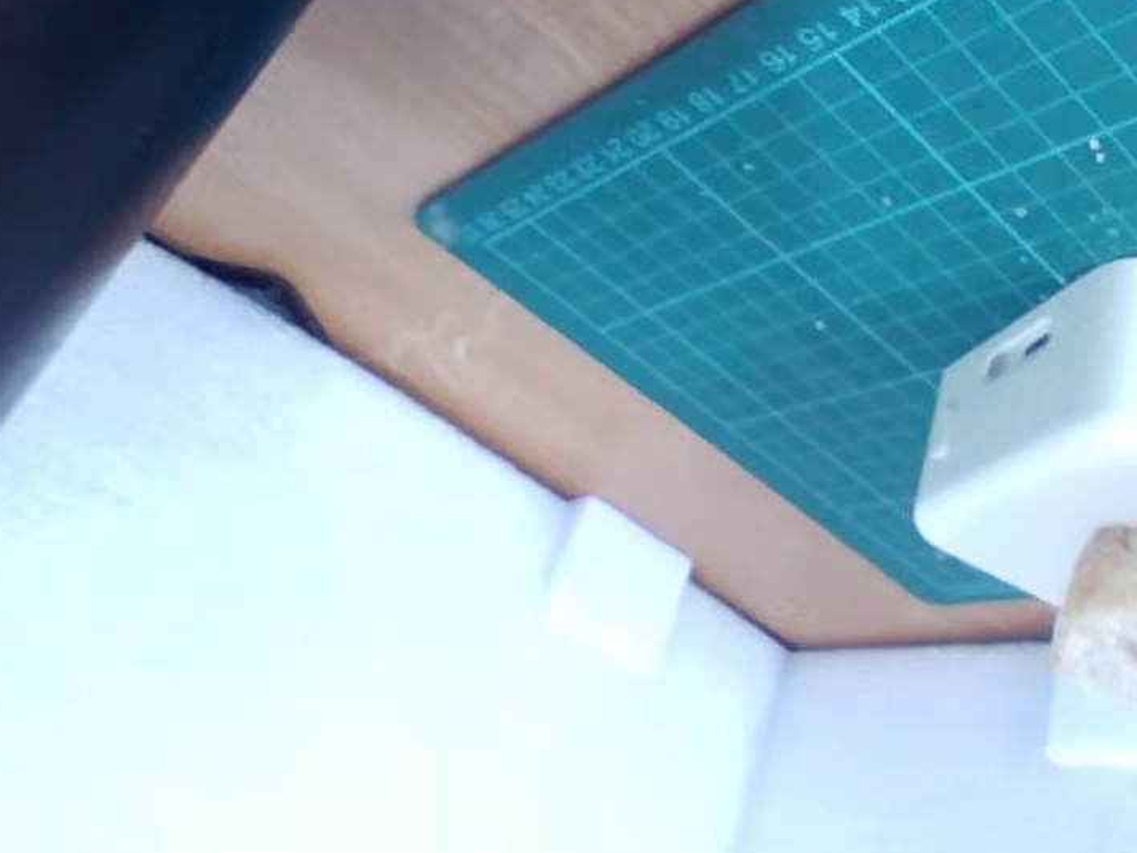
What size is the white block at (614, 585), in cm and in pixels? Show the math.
Physical span ≈ 6.8 cm
Edge pixels: (591, 649), (637, 523)
Span in the image = √((637 - 591)² + (649 - 523)²) = 134 px
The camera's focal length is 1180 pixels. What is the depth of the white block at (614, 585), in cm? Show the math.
Distance = focal length × physical span / span in the image = 1180 × 6.8 / 134 = 59.9 cm
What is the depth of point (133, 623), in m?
0.47
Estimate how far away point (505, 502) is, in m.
0.60
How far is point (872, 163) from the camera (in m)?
0.35
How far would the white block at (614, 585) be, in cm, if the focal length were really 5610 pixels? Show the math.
Distance = focal length × physical span / span in the image = 5610 × 6.8 / 134 = 284.7 cm
